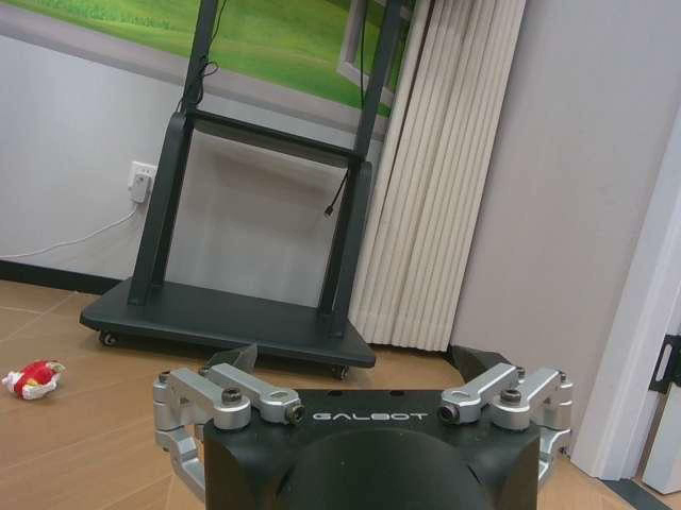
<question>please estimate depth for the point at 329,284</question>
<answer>1.349 meters</answer>
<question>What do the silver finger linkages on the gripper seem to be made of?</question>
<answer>Metal</answer>
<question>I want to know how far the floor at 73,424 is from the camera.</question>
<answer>0.657 meters</answer>
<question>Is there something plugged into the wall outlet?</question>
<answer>Yes, a white plug or adapter.</answer>
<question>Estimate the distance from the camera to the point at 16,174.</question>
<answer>1.206 meters</answer>
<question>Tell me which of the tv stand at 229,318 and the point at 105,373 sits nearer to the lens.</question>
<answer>the point at 105,373</answer>
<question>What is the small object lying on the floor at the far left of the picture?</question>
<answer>It is a small, crumpled-looking red and white item with a touch of yellow.</answer>
